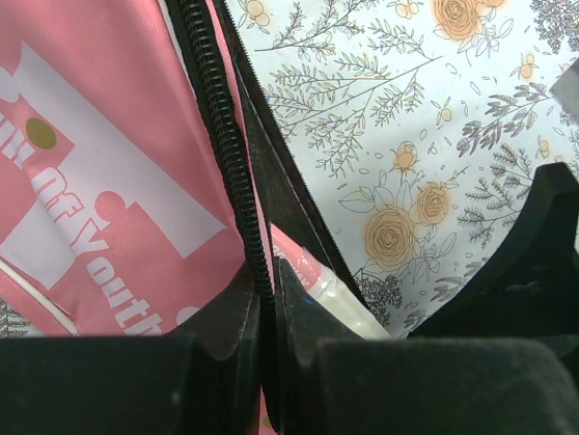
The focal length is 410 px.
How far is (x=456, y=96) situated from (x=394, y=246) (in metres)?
0.12

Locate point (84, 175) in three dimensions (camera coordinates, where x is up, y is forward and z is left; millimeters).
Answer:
(19, 181, 93)

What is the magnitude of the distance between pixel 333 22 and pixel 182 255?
17.5 cm

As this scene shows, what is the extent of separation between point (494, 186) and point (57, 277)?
0.961ft

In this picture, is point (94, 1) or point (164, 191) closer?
point (94, 1)

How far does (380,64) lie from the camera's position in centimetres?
26.8

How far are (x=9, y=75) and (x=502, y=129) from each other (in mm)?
315

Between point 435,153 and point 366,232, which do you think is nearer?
point 366,232

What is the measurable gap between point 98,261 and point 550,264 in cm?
20.4

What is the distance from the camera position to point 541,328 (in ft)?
0.67

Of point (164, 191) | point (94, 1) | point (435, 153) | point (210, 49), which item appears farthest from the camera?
point (435, 153)

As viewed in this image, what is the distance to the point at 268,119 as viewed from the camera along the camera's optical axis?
0.776ft

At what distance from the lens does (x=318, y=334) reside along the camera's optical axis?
0.08 metres

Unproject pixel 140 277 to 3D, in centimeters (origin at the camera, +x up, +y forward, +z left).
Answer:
(-2.9, 19.0, 7.1)

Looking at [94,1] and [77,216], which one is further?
[77,216]

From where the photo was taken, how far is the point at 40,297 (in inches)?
7.51

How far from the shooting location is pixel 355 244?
26.0 cm

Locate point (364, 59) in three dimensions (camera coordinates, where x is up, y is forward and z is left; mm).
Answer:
(102, 264, -49)

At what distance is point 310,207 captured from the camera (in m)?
0.25

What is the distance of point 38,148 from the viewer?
181mm

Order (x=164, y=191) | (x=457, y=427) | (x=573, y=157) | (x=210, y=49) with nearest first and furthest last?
(x=457, y=427)
(x=210, y=49)
(x=164, y=191)
(x=573, y=157)

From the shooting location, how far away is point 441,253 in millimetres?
287

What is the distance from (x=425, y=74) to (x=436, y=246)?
11.9 centimetres
